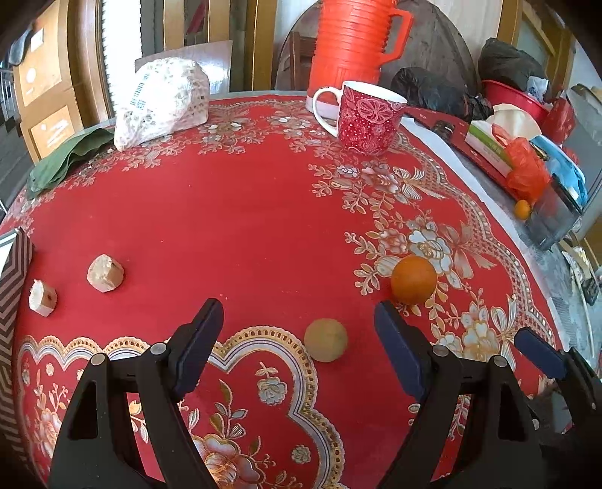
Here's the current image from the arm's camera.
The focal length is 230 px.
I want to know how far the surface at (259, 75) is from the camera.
It's about 74.9 cm away.

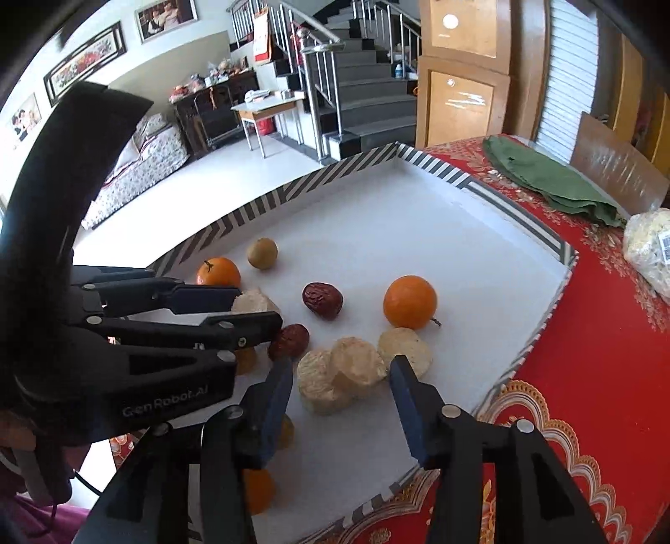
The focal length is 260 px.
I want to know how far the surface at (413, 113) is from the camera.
It's about 209.6 cm away.

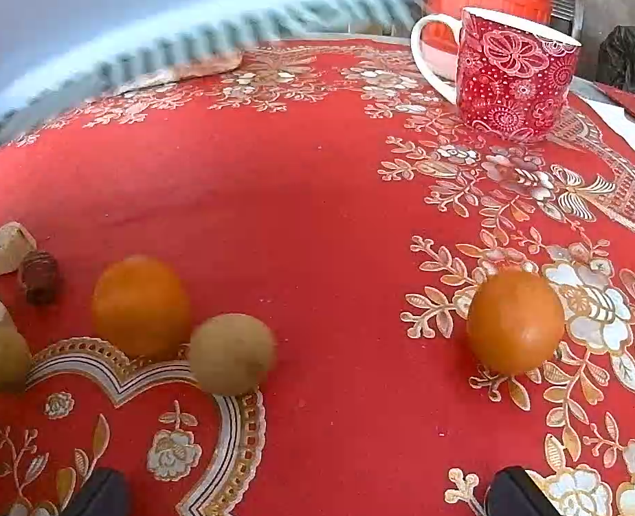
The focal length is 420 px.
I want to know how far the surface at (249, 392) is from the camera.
It's about 12.7 cm away.

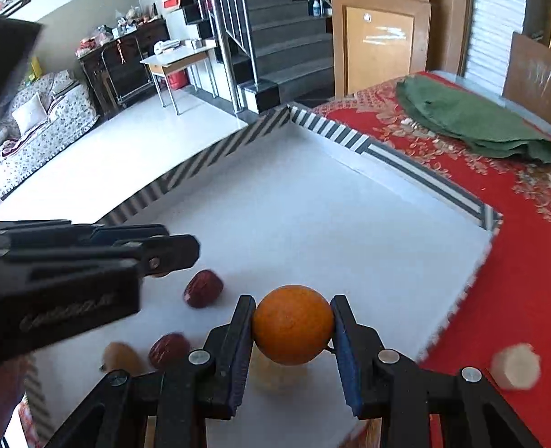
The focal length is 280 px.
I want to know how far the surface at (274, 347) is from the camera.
It's about 10.0 cm away.

